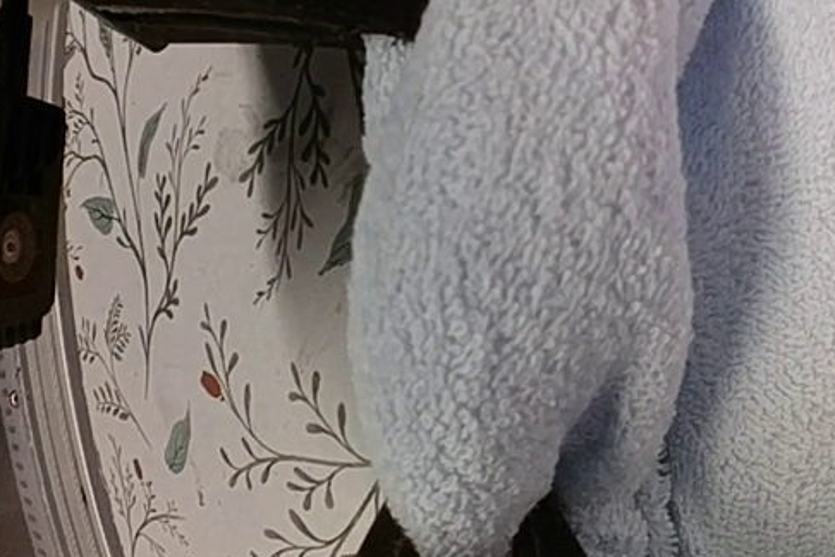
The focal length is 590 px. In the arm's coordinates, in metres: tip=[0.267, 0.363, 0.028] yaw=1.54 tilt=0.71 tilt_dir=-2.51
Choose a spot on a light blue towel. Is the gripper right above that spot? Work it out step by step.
Light blue towel: at (536, 250)
Where the gripper would land: (519, 462)
Offset right in the image: about 0.020 m
Offset up in the image: about 0.044 m
Image right, in the arm's axes = (cos(yaw), sin(yaw)) = (cos(1.54), sin(1.54)) = (0.031, 1.000)
Image up, in the arm's axes = (-sin(yaw), cos(yaw)) = (-1.000, 0.031)
Move = offset right * image right + offset up * image up = 0.020 * (0.031, 1.000) + 0.044 * (-1.000, 0.031) = (-0.043, 0.021) m
Target = tip + move = (0.267, 0.363) + (-0.043, 0.021) = (0.224, 0.384) m
Length of the move = sqrt((-0.043)^2 + 0.021^2) = 0.048 m
Lined up (within 0.02 m)? 0.048 >= 0.02, so no
